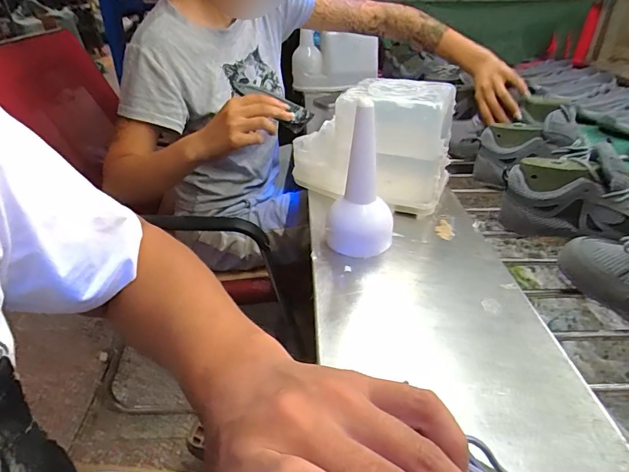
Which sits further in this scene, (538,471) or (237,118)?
(237,118)

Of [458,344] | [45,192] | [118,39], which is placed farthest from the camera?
[118,39]

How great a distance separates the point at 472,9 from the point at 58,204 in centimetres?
157.3

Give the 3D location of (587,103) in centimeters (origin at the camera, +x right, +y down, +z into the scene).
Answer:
(76.5, -37.2, 114.8)

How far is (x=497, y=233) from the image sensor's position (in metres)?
0.644

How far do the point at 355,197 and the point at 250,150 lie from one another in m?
0.460

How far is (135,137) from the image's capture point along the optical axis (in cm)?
74.8

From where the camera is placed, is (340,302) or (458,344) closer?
(458,344)

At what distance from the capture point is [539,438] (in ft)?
1.062

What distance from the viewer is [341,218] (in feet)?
1.708

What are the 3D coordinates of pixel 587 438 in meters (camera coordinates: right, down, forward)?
(0.216, 0.160, 0.325)

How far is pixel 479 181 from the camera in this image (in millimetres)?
774

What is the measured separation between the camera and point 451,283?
48.5 cm

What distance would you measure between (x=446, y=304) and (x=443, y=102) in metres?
0.274

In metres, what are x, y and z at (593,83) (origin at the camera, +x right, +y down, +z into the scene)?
(0.842, -0.458, 1.235)

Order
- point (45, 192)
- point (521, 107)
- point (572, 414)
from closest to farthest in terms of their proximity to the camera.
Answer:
point (45, 192) → point (572, 414) → point (521, 107)

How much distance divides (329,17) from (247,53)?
0.224m

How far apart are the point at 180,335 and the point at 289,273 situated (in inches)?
28.58

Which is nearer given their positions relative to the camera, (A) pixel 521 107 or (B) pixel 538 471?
(B) pixel 538 471

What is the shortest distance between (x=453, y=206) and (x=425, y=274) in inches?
7.68

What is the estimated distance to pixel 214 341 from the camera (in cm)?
26.4

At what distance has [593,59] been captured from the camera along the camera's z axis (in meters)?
1.560

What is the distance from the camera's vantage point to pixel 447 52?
0.854 m
